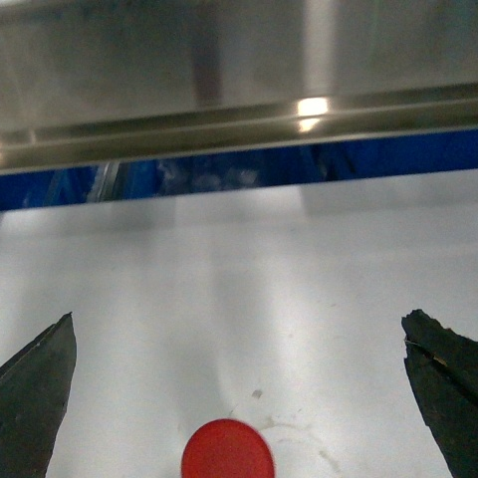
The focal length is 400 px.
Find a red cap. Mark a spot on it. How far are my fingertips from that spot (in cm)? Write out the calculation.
Where the fingertips would meet: pixel (236, 338), depth ~ 10.0 cm
Red cap: pixel (228, 451), depth ~ 16.6 cm
Forward = object depth - fingertip depth = 16.6 - 10.0 = 6.6 cm
Right of the fingertips ~ 0.2 cm
Down from the fingertips ~ 6.2 cm
Straight-line distance = sqrt(forward**2 + right**2 + down**2) = sqrt(6.6**2 + 0.2**2 + 6.2**2) = 9.1 cm
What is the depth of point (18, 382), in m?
0.08
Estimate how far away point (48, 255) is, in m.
0.33
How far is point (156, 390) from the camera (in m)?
0.26
